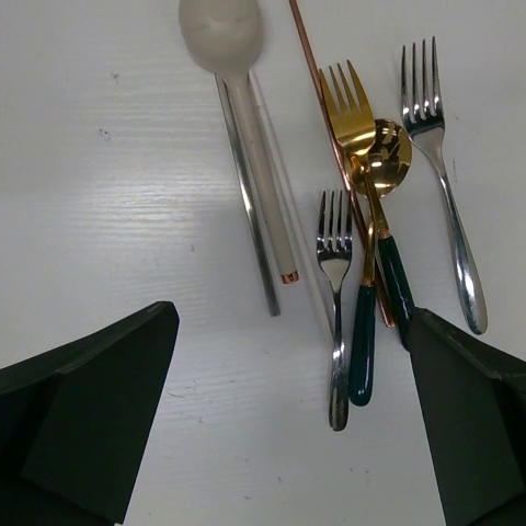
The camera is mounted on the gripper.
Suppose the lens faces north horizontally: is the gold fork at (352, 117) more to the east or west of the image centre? east
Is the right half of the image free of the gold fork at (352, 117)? no
